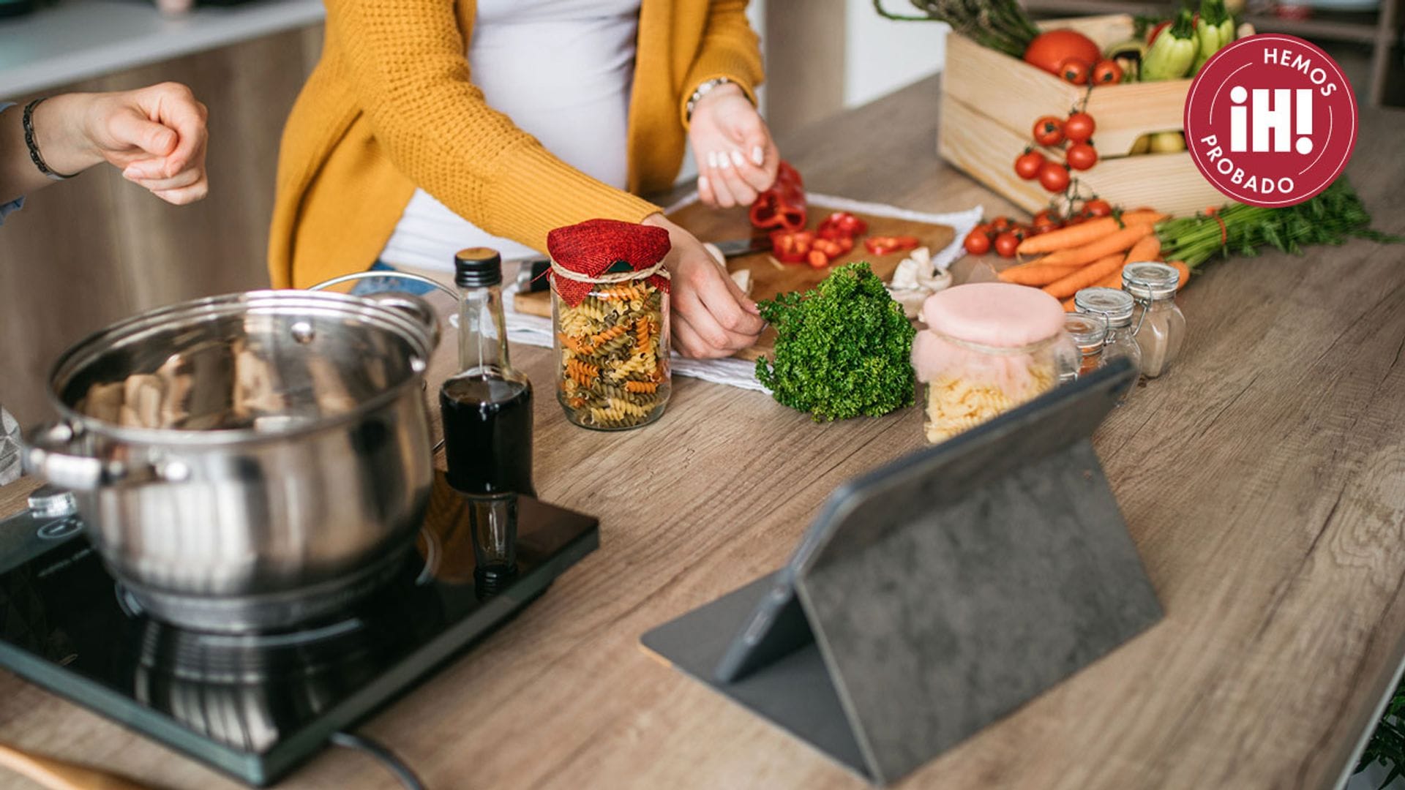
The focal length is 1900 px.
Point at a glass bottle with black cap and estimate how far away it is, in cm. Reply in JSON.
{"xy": [488, 416], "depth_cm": 130.0}
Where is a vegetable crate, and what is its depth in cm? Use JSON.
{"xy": [1033, 93], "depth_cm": 196.4}
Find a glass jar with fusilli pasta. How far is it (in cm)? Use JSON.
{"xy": [612, 321], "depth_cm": 142.0}
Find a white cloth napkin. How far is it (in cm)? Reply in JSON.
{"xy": [735, 366], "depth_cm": 158.3}
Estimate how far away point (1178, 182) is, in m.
1.91
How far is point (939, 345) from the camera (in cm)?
134.9
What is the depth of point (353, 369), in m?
1.20
